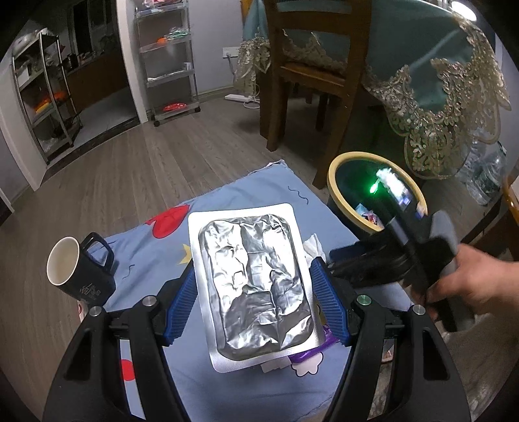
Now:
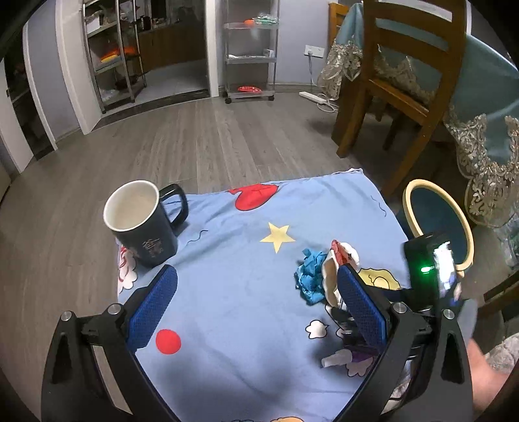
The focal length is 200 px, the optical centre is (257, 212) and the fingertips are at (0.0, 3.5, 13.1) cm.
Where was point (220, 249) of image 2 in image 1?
[147, 280]
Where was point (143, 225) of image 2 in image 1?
[73, 276]
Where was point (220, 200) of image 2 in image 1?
[138, 234]
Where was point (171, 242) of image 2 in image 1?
[107, 283]
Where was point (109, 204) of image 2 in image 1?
[49, 264]
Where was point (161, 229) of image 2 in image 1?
[91, 274]
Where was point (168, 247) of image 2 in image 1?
[104, 288]
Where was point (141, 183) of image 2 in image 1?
[66, 239]
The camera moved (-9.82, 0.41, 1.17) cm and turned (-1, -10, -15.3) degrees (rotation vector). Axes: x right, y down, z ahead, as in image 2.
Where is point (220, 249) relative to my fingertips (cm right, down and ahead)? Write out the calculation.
Same point in image 1: (147, 280)
Lens distortion: too large to triangulate
Depth by eye ≈ 30.1 cm
Right of the camera = (x - centre x) * depth / focal length = (220 - 257) * 30.1 / 200 = -5.6 cm
Down from the camera = (y - centre y) * depth / focal length = (249 - 212) * 30.1 / 200 = 5.6 cm
From the fingertips = (right, down, depth) - fingertips = (-5.6, 5.6, 30.1) - (0.0, 3.5, 13.1) = (-5.6, 2.1, 17.0) cm
Between the fingers? no
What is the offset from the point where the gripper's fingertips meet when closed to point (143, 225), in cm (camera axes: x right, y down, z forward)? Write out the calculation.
Same point in image 1: (73, 276)
Lens distortion: too large to triangulate
Depth by eye ≈ 20.0 cm
Right of the camera ≈ -12.9 cm
Down from the camera ≈ 1.5 cm
From the fingertips = (right, down, depth) - fingertips = (-12.9, 1.5, 20.0) - (0.0, 3.5, 13.1) = (-12.9, -2.0, 6.9) cm
Between the fingers? no
